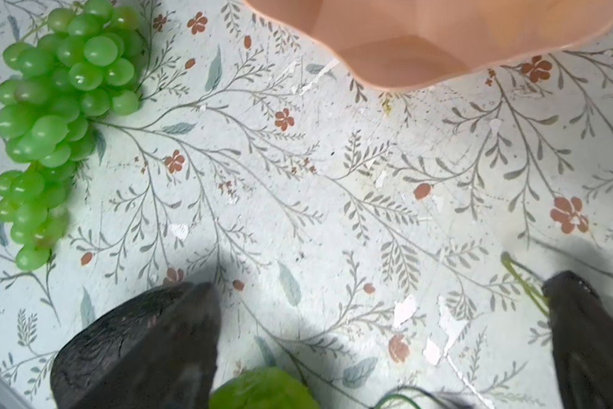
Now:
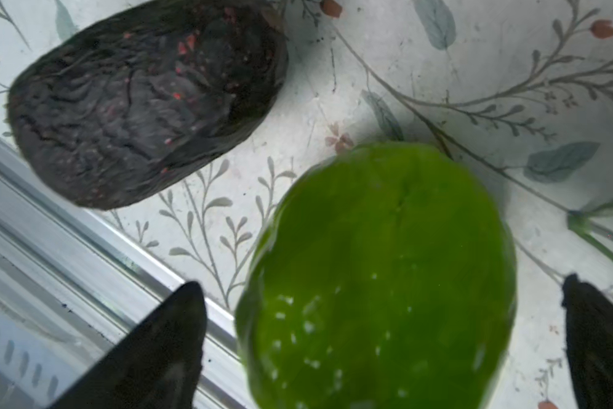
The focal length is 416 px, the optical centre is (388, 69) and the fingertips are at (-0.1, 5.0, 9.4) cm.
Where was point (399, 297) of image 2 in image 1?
out of view
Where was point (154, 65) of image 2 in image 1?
[134, 334]
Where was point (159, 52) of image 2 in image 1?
[138, 327]
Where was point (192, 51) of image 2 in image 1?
[154, 324]
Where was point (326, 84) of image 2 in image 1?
[234, 333]
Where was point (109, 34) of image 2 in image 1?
[114, 318]
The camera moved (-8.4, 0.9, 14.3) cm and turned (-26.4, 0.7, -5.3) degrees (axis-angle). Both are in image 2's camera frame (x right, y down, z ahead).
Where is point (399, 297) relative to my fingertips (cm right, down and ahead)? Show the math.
Match in image 1: out of view, so can't triangulate
Estimated depth ≈ 8.8 cm
Right of the camera ≈ 0.2 cm
Down from the camera ≈ 4.5 cm
From the fingertips = (right, down, depth) - fingertips = (0.2, 4.5, 8.8) - (-0.1, 5.0, 9.4) = (0.3, -0.5, -0.6) cm
If I closed now, would that point be between the fingertips? yes
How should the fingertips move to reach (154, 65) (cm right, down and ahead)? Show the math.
Match in image 1: (134, 334)
Lens distortion: small, but non-square pixels can throw off triangulation
Estimated depth ≈ 10.8 cm
Right of the camera = (x - centre x) × depth / focal length = (154 - 388) × 10.8 / 416 = -6.1 cm
Down from the camera = (y - centre y) × depth / focal length = (65 - 69) × 10.8 / 416 = -0.1 cm
From the fingertips = (right, down, depth) - fingertips = (-6.1, -0.1, 10.8) - (-0.1, 5.0, 9.4) = (-6.0, -5.1, 1.4) cm
If I closed now, would that point be between the fingertips? no
